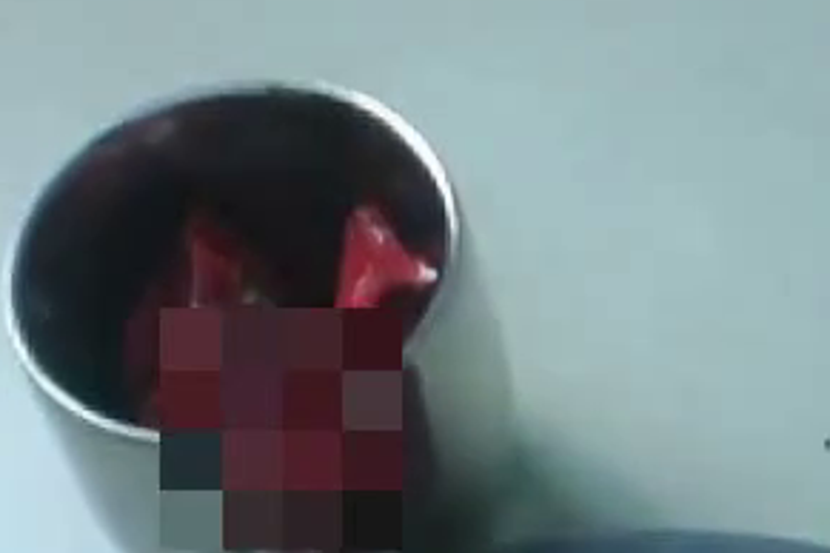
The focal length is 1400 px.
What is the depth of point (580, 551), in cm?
22.5
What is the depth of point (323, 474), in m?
0.203
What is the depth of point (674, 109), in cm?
32.0
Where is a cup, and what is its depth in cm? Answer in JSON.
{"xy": [278, 161], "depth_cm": 22.9}
